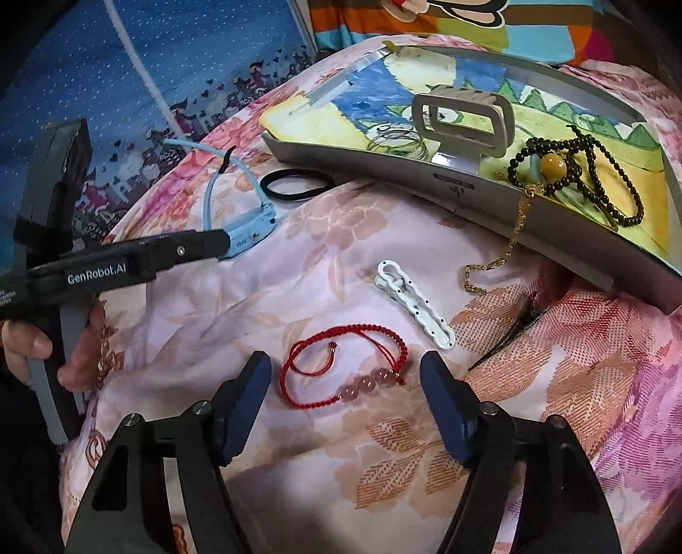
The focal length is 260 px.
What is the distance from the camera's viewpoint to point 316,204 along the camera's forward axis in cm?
16.5

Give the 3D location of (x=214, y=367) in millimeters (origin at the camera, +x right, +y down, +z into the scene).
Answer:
(-64, 40, 114)

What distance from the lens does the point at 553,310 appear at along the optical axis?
0.10 m

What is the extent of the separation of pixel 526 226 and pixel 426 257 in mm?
59

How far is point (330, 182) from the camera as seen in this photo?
0.618 feet

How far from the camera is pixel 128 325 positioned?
0.18 m

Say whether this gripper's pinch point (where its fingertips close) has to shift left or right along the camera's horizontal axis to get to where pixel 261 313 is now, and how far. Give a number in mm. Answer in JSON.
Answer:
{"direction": "left", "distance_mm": 50}

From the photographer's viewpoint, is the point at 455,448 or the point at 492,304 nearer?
the point at 455,448

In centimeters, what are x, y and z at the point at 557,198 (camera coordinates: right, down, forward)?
(11.9, -4.9, 10.2)

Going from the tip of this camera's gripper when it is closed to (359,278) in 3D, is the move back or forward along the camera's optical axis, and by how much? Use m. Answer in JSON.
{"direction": "forward", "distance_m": 0.021}

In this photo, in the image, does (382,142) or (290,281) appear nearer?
(290,281)

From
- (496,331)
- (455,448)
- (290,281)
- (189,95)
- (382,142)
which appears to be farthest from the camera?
(189,95)

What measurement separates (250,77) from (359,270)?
1049mm

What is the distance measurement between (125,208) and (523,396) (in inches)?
38.35

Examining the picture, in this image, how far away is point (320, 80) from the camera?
11.92 inches

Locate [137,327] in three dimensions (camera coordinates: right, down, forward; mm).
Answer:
(-176, 34, 172)

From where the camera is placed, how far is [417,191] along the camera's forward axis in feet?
0.48

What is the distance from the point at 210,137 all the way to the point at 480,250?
1.391 ft

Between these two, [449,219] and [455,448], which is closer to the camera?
[455,448]

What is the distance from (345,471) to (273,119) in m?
0.27

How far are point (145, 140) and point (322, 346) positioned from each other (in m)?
0.90

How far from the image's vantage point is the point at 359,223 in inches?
6.11

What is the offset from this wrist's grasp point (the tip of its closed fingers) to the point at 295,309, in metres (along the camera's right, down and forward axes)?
(-0.028, -0.024, 0.019)

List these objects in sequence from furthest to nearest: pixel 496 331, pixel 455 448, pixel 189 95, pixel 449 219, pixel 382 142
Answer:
pixel 189 95
pixel 382 142
pixel 449 219
pixel 496 331
pixel 455 448

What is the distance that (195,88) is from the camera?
1.916 feet

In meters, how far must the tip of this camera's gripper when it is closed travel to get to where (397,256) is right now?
0.06

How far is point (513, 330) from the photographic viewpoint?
0.370ft
